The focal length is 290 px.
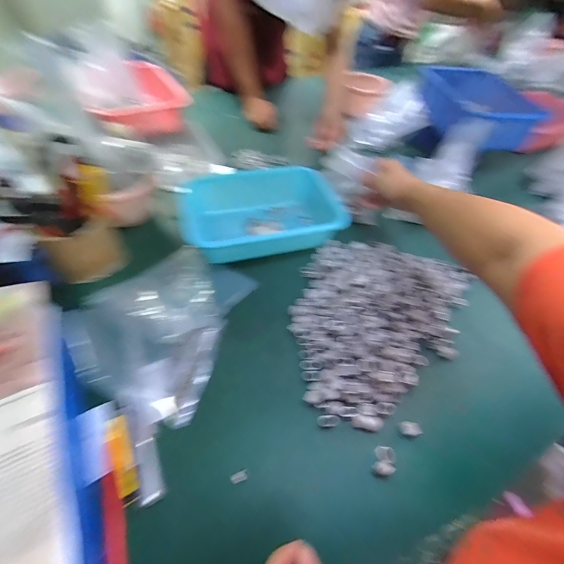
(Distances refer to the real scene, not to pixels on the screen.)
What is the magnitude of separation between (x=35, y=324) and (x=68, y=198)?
0.187 m

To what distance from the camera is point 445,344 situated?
0.438m

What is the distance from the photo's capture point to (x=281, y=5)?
250 millimetres

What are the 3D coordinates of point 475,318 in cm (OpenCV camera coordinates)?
(31.5, 5.9, 47.6)

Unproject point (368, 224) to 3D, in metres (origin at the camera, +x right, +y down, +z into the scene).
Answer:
(0.179, -0.119, 0.604)

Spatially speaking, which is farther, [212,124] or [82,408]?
[212,124]

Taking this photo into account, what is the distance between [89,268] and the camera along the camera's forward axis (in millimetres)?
455

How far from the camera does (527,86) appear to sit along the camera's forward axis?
103.8 cm

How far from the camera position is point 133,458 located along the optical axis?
12.47 inches

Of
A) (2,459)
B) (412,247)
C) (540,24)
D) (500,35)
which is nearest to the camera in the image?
(2,459)

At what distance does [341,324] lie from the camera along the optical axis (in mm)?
419

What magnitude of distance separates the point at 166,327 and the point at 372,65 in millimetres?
1394

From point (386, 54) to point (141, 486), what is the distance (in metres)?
1.516

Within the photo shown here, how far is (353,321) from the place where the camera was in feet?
1.368

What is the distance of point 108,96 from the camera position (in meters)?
0.713

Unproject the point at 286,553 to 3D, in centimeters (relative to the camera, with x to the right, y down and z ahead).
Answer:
(0.4, 22.4, 24.1)

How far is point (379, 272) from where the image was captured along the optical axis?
0.467 m

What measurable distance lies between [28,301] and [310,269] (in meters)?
0.370

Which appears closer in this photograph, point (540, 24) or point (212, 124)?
point (212, 124)

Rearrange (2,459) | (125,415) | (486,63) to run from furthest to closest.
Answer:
(486,63) > (125,415) > (2,459)

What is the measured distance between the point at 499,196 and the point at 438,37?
2.024 m

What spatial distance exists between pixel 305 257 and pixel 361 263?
9.9 centimetres

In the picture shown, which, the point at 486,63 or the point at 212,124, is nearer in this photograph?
the point at 212,124
